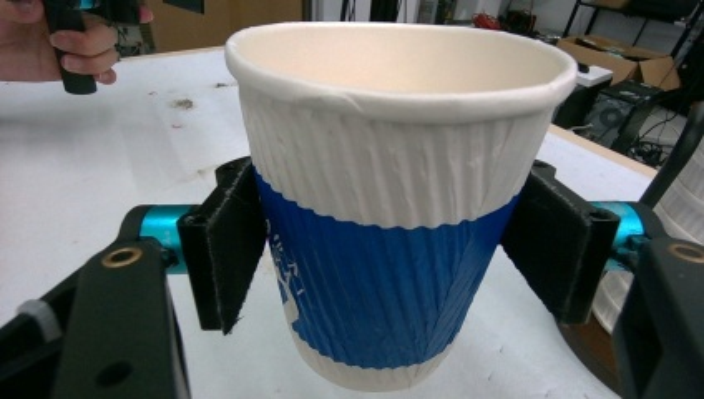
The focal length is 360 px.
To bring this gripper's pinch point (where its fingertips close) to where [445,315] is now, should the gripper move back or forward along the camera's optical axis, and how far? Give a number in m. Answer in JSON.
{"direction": "back", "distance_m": 0.025}

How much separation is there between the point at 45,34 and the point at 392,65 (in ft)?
1.061

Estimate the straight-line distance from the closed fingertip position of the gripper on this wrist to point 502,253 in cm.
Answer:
17.9

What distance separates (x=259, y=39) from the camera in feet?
0.280

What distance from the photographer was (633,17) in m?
2.610

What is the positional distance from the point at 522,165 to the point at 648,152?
83.91 inches

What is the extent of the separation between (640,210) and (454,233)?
0.156 feet

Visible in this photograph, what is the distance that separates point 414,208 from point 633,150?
2.114m

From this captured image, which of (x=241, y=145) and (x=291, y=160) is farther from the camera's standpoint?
(x=241, y=145)

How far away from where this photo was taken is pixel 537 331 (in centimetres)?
21.0

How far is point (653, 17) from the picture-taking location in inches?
90.92

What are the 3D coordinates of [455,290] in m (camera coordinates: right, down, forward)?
(0.024, 0.021, 0.082)

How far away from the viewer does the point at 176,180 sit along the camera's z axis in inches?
11.76

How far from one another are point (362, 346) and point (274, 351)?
4.66 inches

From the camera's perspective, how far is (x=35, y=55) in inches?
11.46

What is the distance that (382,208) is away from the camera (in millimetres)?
64

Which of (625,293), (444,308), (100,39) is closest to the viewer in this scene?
(444,308)

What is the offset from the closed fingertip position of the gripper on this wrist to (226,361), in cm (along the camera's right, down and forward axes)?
(-7.3, 7.7, 7.1)

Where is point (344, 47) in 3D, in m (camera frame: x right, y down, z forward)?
(-0.002, -0.043, 0.102)

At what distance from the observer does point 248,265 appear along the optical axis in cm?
9.1

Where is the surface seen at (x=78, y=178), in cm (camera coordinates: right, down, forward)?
(-22.3, -1.6, 29.2)

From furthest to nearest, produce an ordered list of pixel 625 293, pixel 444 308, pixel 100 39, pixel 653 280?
pixel 100 39, pixel 625 293, pixel 444 308, pixel 653 280

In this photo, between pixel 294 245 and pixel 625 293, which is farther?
pixel 625 293

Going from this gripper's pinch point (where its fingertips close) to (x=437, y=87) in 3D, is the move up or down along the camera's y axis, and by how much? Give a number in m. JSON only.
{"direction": "up", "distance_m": 0.039}

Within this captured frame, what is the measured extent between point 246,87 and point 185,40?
1968mm

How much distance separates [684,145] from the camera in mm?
150

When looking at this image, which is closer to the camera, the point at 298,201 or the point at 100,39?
the point at 298,201
